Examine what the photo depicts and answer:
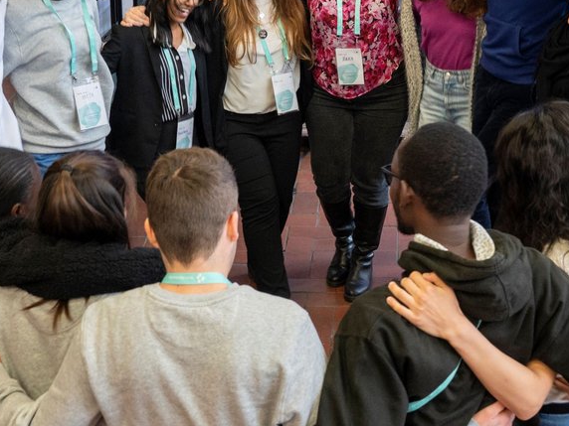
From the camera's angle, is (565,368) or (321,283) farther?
(321,283)

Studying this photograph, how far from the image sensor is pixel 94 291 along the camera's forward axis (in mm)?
1952

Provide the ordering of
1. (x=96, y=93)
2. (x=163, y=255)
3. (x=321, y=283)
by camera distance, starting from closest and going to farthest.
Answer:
(x=163, y=255), (x=96, y=93), (x=321, y=283)

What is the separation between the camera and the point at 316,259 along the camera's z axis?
5063mm

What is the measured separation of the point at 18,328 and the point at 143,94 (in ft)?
6.92

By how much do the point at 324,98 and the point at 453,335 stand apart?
2.58 metres

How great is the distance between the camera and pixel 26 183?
2221 millimetres

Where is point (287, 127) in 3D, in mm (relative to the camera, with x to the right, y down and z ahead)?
(13, -320, 4327)

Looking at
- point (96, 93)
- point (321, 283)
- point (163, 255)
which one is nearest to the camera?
point (163, 255)

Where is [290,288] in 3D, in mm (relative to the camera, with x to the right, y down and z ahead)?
(27, 315, 4798)

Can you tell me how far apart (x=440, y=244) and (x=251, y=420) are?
0.43 metres

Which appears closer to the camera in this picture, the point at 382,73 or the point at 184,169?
the point at 184,169

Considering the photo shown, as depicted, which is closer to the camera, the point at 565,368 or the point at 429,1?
the point at 565,368

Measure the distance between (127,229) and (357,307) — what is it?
0.45 metres

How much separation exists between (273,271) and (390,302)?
2664mm

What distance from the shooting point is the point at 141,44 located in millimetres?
3989

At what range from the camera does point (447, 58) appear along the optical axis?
4160 mm

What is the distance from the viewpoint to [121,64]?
157 inches

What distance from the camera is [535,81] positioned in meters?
3.87

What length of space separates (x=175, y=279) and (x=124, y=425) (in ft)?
0.85

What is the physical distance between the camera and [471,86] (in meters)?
4.15

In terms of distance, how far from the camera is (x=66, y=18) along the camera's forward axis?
3.75 meters

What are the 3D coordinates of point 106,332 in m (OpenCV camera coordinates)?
(-0.27, 0.18, 1.77)
